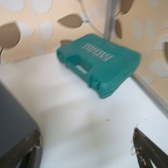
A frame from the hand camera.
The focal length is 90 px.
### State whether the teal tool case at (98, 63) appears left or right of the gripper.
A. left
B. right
B. right

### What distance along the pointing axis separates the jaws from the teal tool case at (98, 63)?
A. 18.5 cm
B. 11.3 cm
A. 18.5 cm

